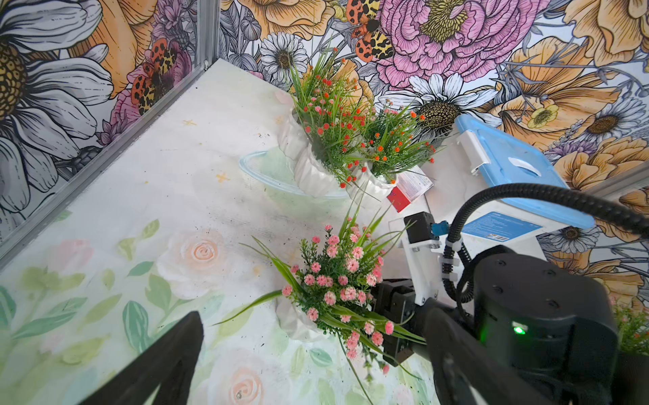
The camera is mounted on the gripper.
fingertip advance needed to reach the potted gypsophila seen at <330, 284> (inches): 4.4
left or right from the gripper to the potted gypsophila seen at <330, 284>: right
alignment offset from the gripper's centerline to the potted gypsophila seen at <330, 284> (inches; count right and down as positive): (0.5, 3.8)
